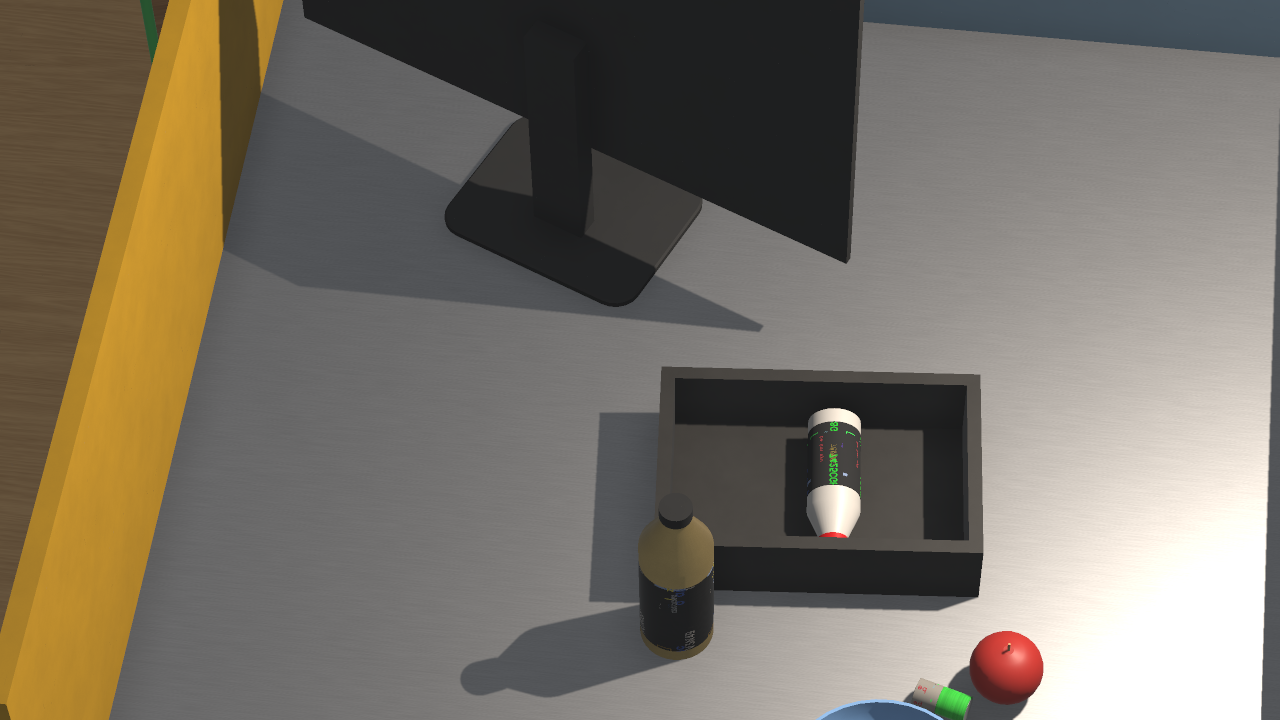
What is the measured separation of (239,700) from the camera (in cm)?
335.4

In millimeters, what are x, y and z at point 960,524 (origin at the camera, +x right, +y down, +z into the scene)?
(300, 154, 3452)

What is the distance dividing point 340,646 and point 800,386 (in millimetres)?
495

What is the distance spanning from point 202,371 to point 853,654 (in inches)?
27.53

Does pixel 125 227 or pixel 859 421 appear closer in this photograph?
pixel 125 227

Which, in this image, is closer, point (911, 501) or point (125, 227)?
point (125, 227)

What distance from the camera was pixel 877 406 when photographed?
3491 millimetres

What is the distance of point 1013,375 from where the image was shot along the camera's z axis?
3556 millimetres

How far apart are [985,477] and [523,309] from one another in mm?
485

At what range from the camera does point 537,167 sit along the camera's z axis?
3.598m

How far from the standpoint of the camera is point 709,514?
3.463 metres

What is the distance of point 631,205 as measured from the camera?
3672 millimetres

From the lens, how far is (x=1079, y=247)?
3.646 metres

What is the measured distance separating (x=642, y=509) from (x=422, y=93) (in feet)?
1.838

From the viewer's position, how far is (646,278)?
3619mm

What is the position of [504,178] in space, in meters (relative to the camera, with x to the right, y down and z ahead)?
(-0.136, -0.182, 3.695)

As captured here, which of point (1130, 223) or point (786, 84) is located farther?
point (1130, 223)
